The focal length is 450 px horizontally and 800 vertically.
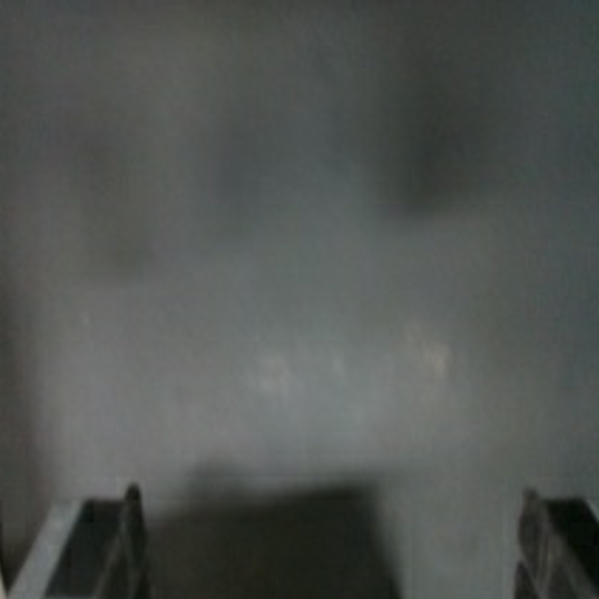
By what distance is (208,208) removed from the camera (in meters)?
0.102

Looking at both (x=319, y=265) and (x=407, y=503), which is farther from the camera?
(x=407, y=503)

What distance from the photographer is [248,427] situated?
0.385ft

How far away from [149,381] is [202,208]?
0.029 meters

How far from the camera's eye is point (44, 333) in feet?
0.348

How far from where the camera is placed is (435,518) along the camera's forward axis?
13.1 cm

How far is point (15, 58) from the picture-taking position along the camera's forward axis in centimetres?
9.1

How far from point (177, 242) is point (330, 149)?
1.47 inches

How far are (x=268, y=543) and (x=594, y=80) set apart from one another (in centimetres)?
10.5

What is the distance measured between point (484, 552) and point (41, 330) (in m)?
0.126

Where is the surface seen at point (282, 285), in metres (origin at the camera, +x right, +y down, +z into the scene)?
(-0.004, -0.002, 0.108)

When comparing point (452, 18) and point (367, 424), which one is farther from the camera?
point (367, 424)

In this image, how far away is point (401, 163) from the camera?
10.4cm

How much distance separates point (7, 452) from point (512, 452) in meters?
0.134

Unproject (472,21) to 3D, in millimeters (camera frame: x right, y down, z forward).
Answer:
(38, -34, 97)

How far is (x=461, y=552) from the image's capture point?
0.443 ft

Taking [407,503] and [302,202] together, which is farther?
[407,503]

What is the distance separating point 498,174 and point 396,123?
27 mm

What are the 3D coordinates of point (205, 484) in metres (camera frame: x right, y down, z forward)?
(-0.025, 0.028, 0.121)

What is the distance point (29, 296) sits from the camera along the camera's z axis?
104mm

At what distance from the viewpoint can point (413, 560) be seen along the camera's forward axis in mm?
134
